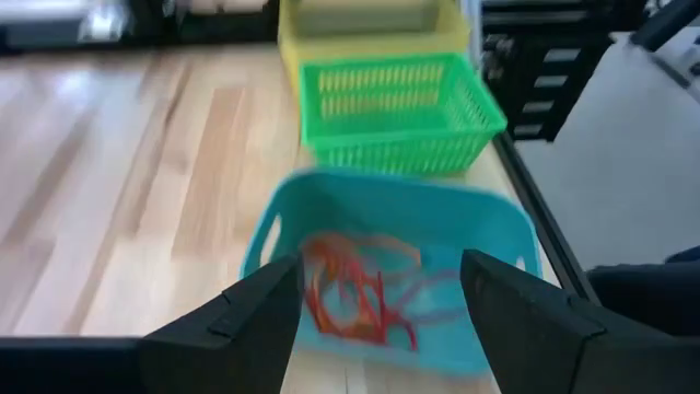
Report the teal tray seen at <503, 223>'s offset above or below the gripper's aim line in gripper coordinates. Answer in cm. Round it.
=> 3 cm down
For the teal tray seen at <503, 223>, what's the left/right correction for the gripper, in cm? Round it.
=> 8 cm right
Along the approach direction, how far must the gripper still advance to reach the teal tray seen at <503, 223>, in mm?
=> around 101 mm
